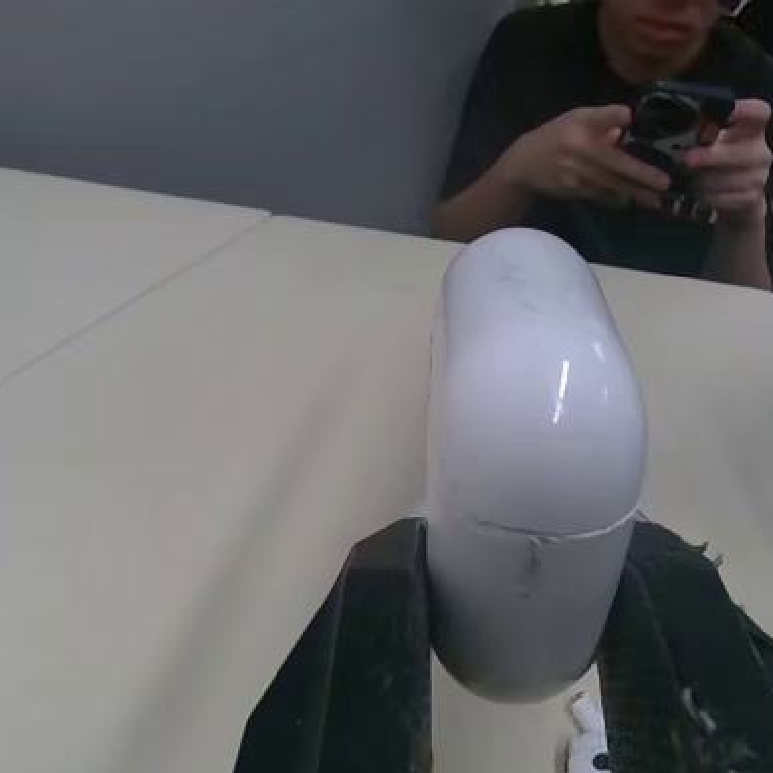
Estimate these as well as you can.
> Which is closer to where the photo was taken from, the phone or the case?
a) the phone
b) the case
b) the case
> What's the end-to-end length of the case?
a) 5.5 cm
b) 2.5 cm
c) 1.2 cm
a) 5.5 cm
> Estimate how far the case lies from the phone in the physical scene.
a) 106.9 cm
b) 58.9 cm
b) 58.9 cm
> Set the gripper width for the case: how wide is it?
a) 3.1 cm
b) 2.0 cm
b) 2.0 cm
